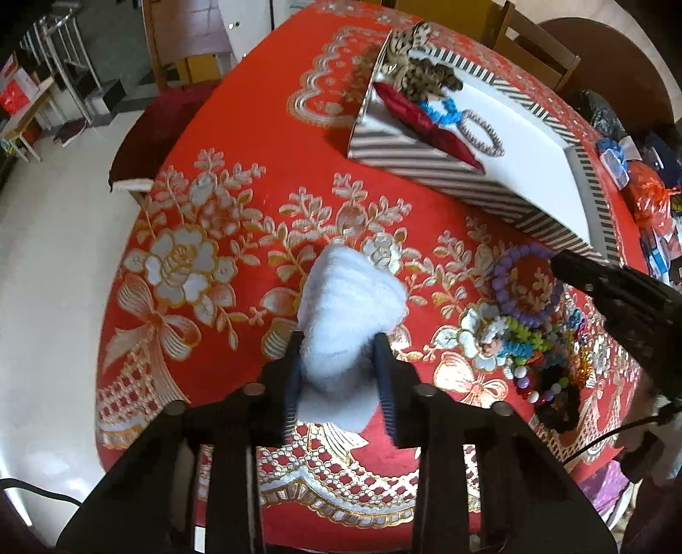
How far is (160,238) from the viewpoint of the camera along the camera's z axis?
14.0 centimetres

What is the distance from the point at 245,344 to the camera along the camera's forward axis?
13.4cm

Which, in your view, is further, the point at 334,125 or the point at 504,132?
the point at 504,132

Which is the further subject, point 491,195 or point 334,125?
point 334,125

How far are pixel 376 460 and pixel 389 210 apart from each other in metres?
0.158

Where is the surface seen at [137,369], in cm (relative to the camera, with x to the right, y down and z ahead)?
(-12.0, 5.4, 11.8)

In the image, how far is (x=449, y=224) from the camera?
0.175 metres

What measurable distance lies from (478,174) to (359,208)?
86 mm

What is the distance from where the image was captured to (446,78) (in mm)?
216

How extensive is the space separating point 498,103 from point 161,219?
1.315 feet

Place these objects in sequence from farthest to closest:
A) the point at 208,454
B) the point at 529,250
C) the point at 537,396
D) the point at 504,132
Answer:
the point at 504,132
the point at 529,250
the point at 537,396
the point at 208,454

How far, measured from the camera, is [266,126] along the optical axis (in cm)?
17.5

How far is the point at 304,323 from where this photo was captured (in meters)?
0.111

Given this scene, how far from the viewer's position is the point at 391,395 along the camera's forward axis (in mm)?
78

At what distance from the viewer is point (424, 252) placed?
0.165 metres

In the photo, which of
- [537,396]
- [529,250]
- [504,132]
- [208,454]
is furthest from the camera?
[504,132]

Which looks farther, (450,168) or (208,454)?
(450,168)

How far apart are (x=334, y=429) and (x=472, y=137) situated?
271 millimetres

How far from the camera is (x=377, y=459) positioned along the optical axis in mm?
126

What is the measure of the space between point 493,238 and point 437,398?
0.517 ft

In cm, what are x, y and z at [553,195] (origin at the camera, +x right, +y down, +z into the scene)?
(24.9, -9.5, 21.5)

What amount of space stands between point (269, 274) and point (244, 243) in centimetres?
2.4

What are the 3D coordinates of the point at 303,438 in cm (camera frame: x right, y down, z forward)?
(-1.9, 8.7, 12.4)
